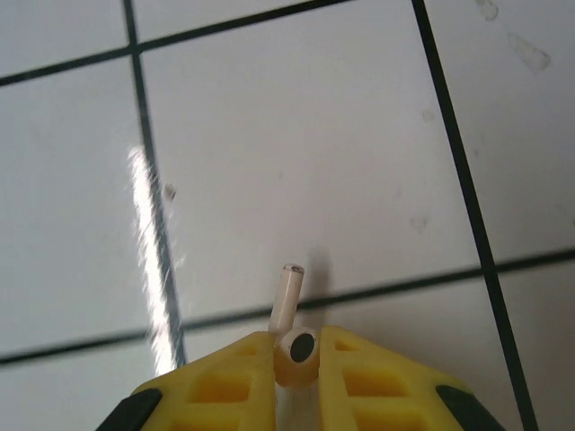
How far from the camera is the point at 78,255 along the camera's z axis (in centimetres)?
12.1

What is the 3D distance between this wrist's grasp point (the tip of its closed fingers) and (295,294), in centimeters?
1.4

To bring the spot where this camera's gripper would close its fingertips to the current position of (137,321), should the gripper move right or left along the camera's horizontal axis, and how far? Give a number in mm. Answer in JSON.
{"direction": "left", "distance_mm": 51}

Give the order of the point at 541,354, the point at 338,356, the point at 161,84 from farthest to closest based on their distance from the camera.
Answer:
the point at 161,84 > the point at 541,354 > the point at 338,356

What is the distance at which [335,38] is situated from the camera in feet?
0.393

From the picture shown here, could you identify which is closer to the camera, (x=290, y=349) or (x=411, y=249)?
(x=290, y=349)

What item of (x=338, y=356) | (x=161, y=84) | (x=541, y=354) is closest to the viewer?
(x=338, y=356)

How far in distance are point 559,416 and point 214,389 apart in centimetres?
10.0

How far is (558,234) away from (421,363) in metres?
0.057

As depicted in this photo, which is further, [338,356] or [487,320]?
[487,320]

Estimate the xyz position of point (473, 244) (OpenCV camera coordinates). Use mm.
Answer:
(57, 8, 109)

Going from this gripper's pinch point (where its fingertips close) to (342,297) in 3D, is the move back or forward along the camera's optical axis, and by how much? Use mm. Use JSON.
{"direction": "forward", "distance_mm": 18}

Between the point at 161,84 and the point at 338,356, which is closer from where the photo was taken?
the point at 338,356

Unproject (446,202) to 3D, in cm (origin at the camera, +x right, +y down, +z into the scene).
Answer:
(5.0, -0.5, 11.1)

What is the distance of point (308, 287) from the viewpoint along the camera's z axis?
11.2 centimetres

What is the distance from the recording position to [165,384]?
0.065m

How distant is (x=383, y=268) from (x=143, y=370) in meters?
0.084

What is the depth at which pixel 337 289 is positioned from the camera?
0.111 metres

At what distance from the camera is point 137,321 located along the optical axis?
0.116 meters

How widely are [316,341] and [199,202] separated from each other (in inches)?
2.38

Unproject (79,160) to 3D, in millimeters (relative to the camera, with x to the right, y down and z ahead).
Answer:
(-73, -21, 124)

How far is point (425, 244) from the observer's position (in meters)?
0.110

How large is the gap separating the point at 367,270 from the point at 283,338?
0.036 m

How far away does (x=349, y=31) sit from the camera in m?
0.120

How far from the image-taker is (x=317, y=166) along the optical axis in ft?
0.380

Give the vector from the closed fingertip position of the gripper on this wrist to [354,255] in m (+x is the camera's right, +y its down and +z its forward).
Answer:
(0.019, -0.023, 0.019)

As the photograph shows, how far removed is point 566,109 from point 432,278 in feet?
0.223
